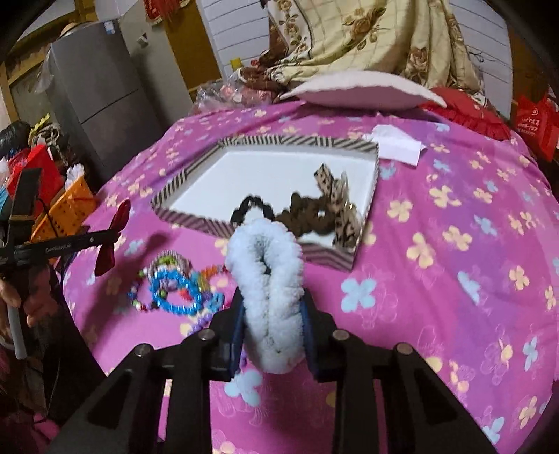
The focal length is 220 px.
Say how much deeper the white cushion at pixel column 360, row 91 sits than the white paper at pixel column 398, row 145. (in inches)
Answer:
Approximately 3.7 in.
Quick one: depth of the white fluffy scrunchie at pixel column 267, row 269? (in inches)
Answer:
Approximately 4.4 in.
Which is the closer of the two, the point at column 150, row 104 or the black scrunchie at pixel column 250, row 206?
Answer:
The black scrunchie at pixel column 250, row 206.
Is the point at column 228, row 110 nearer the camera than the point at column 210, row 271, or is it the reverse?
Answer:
The point at column 210, row 271.
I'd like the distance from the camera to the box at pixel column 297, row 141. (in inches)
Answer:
Approximately 14.2 in.
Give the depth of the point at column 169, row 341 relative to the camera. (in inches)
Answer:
Approximately 7.6 in.
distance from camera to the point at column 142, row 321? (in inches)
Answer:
Approximately 8.5 in.
